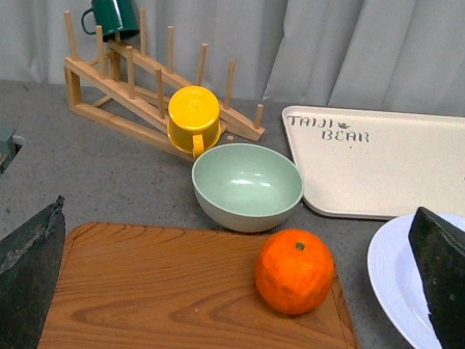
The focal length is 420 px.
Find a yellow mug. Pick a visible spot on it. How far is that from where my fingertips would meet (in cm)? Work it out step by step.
Where the fingertips would meet: pixel (237, 218), depth ≈ 10.2 cm
Yellow mug: pixel (192, 131), depth ≈ 53.2 cm
Forward = object depth - fingertip depth = 53.2 - 10.2 = 43.0 cm
Right of the fingertips ≈ -1.4 cm
Down from the fingertips ≈ -3.4 cm
Total distance = √(forward² + right² + down²) = √(43.0² + (-1.4)² + (-3.4)²) = 43.2 cm
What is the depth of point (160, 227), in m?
0.489
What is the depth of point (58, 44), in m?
0.772
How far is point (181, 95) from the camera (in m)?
0.544
